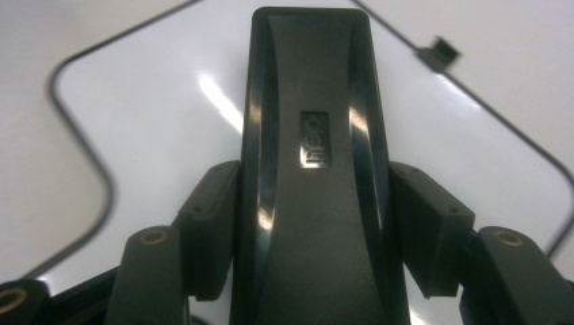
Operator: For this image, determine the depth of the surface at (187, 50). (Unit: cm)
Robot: 14.9
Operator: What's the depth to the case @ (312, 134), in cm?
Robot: 8.9
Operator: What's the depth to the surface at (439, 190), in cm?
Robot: 7.5
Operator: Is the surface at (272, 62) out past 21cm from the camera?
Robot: no
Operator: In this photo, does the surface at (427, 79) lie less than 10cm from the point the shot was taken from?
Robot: no
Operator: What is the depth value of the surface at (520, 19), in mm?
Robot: 187
